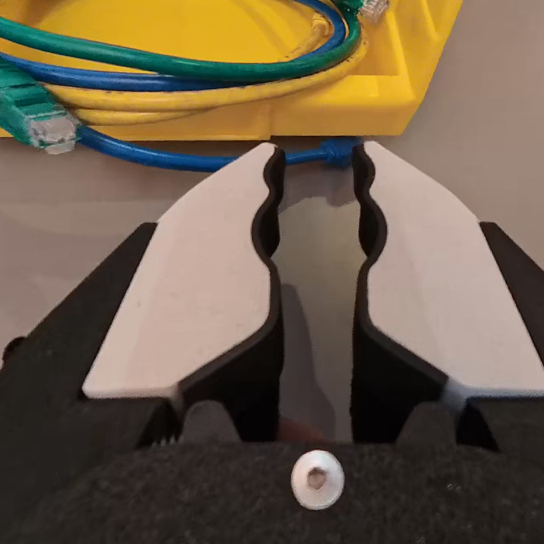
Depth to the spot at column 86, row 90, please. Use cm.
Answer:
13.4 centimetres
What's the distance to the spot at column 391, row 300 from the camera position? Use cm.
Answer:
7.6 centimetres
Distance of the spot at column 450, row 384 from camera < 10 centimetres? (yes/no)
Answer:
yes
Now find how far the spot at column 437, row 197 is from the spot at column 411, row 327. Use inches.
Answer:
1.5 inches
